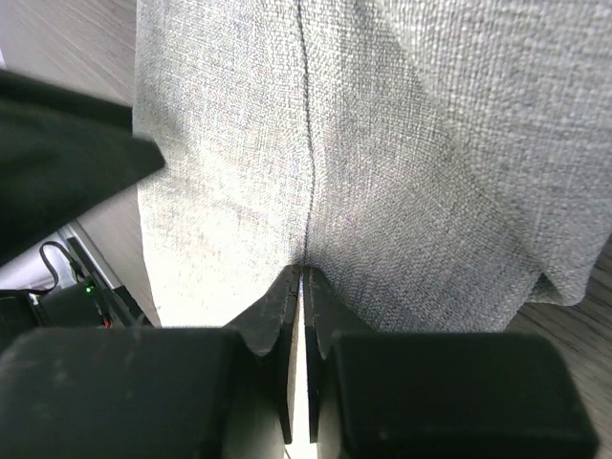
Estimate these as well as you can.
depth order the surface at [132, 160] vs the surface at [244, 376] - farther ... surface at [132, 160]
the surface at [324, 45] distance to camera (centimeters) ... 11.1
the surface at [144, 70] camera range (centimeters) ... 17.5
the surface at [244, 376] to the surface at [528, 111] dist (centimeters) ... 7.6
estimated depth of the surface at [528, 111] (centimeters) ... 7.8
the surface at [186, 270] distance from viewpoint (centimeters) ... 20.8
